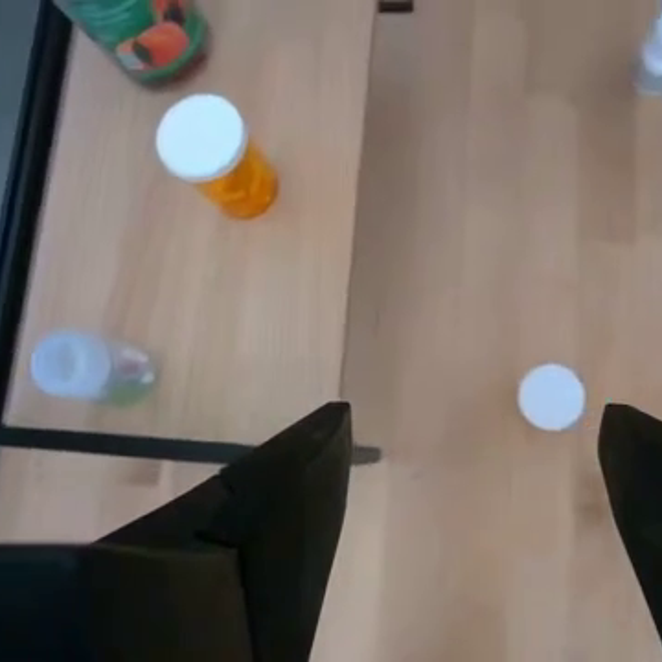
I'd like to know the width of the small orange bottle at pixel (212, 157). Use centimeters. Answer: 3.9 cm.
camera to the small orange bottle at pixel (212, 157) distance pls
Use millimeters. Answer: 297 mm.
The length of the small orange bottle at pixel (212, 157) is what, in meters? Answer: 0.072 m.
